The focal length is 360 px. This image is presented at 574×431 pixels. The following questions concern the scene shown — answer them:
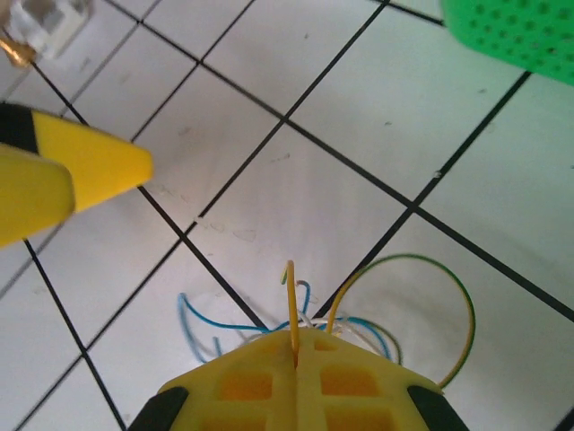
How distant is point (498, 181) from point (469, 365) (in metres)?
0.09

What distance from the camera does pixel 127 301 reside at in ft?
0.75

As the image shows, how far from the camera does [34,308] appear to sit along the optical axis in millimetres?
259

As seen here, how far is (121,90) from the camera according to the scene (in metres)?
0.30

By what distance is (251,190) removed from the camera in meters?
0.22

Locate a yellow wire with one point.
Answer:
(291,306)

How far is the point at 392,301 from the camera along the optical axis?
0.17 metres

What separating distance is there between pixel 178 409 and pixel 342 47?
22.9cm

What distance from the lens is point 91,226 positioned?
0.863 ft

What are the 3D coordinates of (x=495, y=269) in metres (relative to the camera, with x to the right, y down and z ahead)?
(0.095, 0.023, 0.159)

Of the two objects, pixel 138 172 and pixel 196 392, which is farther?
pixel 138 172

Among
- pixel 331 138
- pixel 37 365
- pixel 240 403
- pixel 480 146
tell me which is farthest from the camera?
pixel 37 365

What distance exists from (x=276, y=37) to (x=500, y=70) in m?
0.15

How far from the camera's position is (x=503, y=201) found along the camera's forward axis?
0.17 meters

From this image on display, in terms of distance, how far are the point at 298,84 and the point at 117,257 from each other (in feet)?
0.56

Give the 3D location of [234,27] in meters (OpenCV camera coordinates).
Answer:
(-0.040, -0.148, 0.272)

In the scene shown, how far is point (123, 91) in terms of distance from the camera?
29.9cm

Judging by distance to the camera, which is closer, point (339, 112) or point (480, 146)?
point (480, 146)
